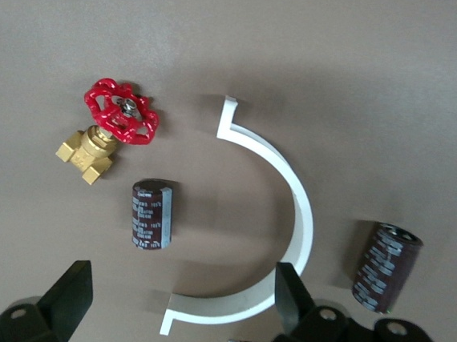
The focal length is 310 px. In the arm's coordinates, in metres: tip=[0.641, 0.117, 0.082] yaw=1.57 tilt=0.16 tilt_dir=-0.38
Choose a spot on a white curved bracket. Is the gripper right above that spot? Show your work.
White curved bracket: pixel (238, 306)
Spot straight below the gripper: (196, 212)
Offset right in the picture ≈ 0.033 m
Offset up in the picture ≈ -0.076 m
Picture right, in the arm's axes = (cos(yaw), sin(yaw)) = (cos(1.57), sin(1.57)) = (0.001, 1.000)
Picture up, in the arm's axes = (-sin(yaw), cos(yaw)) = (-1.000, 0.001)
Move = offset right * picture right + offset up * picture up = 0.033 * (0.001, 1.000) + (-0.076) * (-1.000, 0.001) = (0.076, 0.033) m
Target = tip + move = (0.641, 0.117) + (0.076, 0.033) = (0.717, 0.150) m
Length of the move = sqrt(0.076^2 + 0.033^2) = 0.083 m
Lined up (within 0.02 m)? 0.083 >= 0.02, so no
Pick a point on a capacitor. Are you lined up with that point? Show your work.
Capacitor: pixel (151, 193)
Spot straight below the gripper: (196, 212)
Offset right in the picture ≈ -0.029 m
Offset up in the picture ≈ 0.027 m
Picture right, in the arm's axes = (cos(yaw), sin(yaw)) = (cos(1.57), sin(1.57)) = (0.001, 1.000)
Picture up, in the arm's axes = (-sin(yaw), cos(yaw)) = (-1.000, 0.001)
Move = offset right * picture right + offset up * picture up = -0.029 * (0.001, 1.000) + 0.027 * (-1.000, 0.001) = (-0.027, -0.029) m
Target = tip + move = (0.641, 0.117) + (-0.027, -0.029) = (0.614, 0.088) m
Length of the move = sqrt((-0.027)^2 + (-0.029)^2) = 0.040 m
Lined up (within 0.02 m)? 0.040 >= 0.02, so no
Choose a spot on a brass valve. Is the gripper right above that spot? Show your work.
Brass valve: pixel (89, 149)
Spot straight below the gripper: (196, 212)
Offset right in the picture ≈ -0.069 m
Offset up in the picture ≈ 0.059 m
Picture right, in the arm's axes = (cos(yaw), sin(yaw)) = (cos(1.57), sin(1.57)) = (0.001, 1.000)
Picture up, in the arm's axes = (-sin(yaw), cos(yaw)) = (-1.000, 0.001)
Move = offset right * picture right + offset up * picture up = -0.069 * (0.001, 1.000) + 0.059 * (-1.000, 0.001) = (-0.059, -0.069) m
Target = tip + move = (0.641, 0.117) + (-0.059, -0.069) = (0.582, 0.048) m
Length of the move = sqrt((-0.059)^2 + (-0.069)^2) = 0.091 m
Lined up (within 0.02 m)? 0.091 >= 0.02, so no
